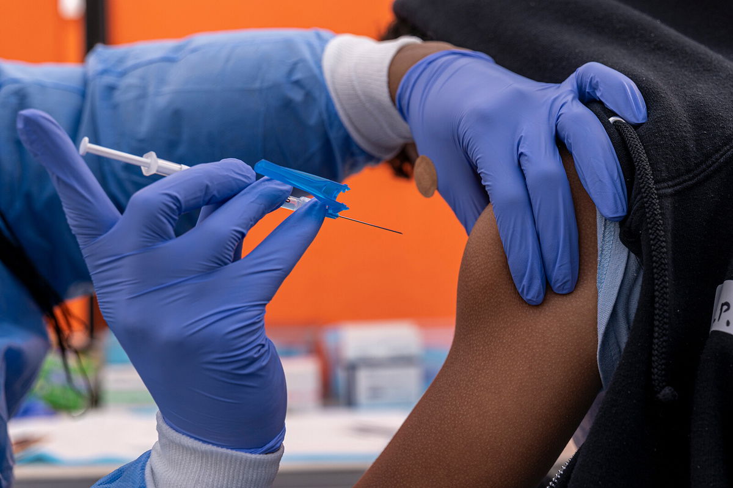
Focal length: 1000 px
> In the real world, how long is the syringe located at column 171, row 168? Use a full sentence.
From one end to the other, the syringe located at column 171, row 168 is roughly 12.3 cm.
